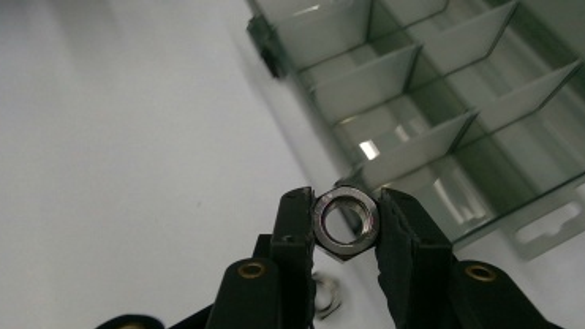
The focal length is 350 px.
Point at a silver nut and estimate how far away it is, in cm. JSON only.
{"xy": [345, 196], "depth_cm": 9.2}
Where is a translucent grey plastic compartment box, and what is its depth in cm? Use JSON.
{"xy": [475, 119], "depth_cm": 16.9}
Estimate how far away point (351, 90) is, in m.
0.187
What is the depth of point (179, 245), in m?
0.193
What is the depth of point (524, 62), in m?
0.207
